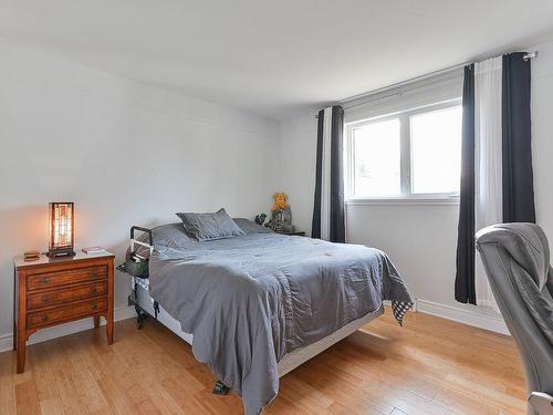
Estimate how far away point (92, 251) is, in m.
2.518
